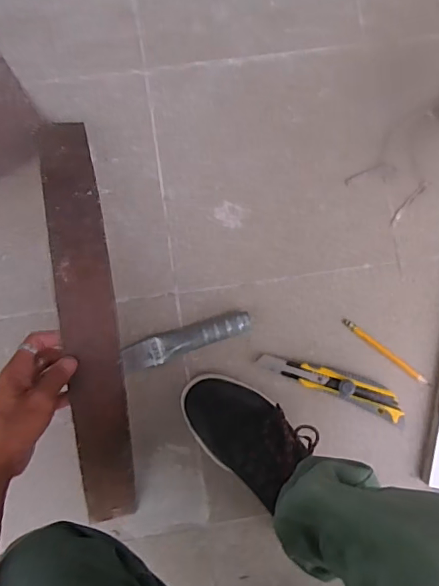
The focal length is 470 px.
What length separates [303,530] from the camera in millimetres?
453

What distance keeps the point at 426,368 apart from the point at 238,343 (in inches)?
9.81

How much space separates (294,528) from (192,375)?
9.12 inches

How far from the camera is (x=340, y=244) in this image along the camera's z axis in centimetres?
63.6

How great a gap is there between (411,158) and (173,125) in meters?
0.323

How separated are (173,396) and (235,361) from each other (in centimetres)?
9.3

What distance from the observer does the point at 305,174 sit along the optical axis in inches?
25.11

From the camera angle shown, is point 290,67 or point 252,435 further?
point 290,67

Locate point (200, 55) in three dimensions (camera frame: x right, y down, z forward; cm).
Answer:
(-2.5, -32.3, 64.4)

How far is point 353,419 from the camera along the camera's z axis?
628 mm

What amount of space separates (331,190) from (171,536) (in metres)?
0.498

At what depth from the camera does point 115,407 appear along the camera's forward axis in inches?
20.33

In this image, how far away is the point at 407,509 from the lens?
0.269 meters

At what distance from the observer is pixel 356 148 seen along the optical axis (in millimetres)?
645

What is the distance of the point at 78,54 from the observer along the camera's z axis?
646 millimetres

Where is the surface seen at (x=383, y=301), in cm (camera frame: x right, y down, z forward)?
(22.0, 1.2, 63.6)

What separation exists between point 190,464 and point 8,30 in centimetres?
62.5

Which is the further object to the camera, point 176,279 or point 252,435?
point 176,279

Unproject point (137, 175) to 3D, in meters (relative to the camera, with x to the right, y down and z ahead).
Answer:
(-0.108, -0.155, 0.627)

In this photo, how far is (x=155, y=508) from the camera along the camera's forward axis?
24.03 inches

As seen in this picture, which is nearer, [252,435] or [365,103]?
[252,435]
